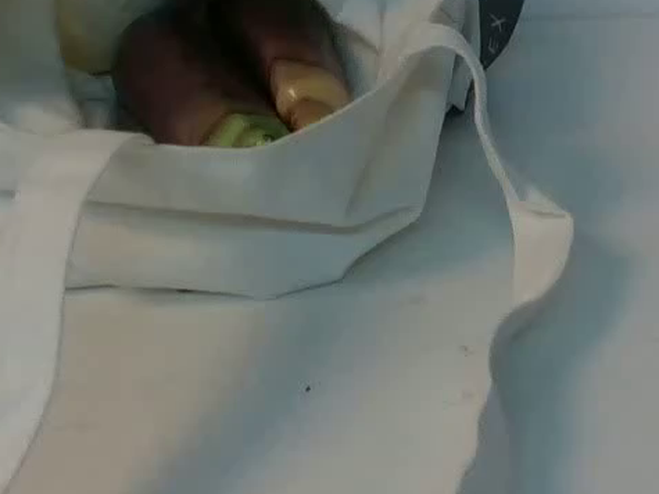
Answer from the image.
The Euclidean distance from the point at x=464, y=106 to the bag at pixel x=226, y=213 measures 12 centimeters.
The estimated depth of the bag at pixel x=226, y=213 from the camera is 38 centimeters.
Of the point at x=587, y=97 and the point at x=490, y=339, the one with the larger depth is the point at x=587, y=97.
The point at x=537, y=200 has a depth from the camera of 42 centimeters.
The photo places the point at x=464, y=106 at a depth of 46 centimeters.
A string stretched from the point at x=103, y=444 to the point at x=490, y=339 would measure 12 centimeters.
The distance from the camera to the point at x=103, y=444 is 35 centimeters.
